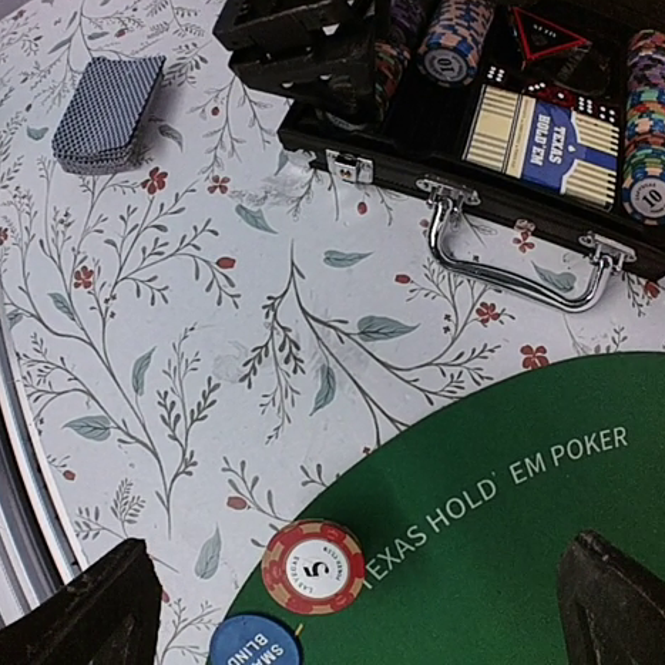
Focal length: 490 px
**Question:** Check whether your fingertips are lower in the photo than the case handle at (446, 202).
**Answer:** Yes.

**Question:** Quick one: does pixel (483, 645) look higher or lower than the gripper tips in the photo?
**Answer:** Pixel (483, 645) is lower in the photo.

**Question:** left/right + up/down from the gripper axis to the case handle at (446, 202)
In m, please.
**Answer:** The in-plane displacement from the gripper axis to the case handle at (446, 202) amounts to 0.050 meters to the right and 0.036 meters up.

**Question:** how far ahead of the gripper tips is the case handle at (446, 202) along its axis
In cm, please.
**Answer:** 19.5 centimeters forward.

